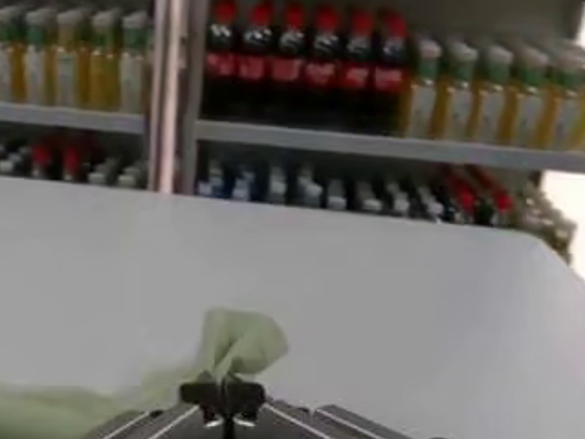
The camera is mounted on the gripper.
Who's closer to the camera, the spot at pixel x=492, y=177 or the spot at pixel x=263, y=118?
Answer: The spot at pixel x=263, y=118
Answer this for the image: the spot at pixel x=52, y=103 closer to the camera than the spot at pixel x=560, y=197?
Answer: Yes
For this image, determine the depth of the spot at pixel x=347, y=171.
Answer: 1.59 m
